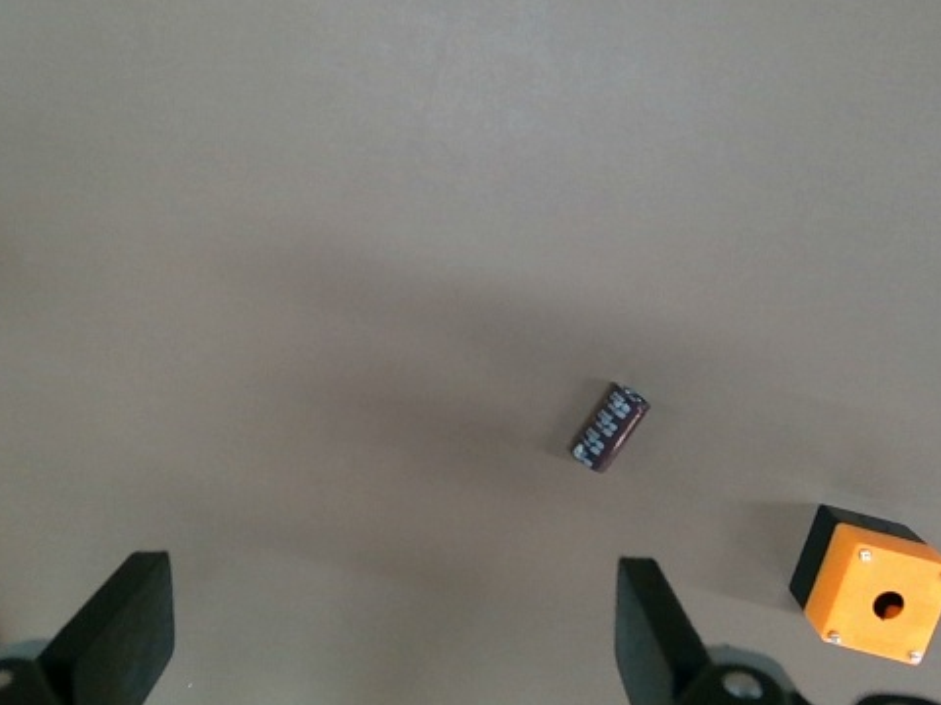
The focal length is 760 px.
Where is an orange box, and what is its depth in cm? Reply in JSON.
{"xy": [871, 586], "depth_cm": 52.1}
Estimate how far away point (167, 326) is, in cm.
57.9
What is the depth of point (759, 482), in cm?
57.4
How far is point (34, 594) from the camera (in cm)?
62.6
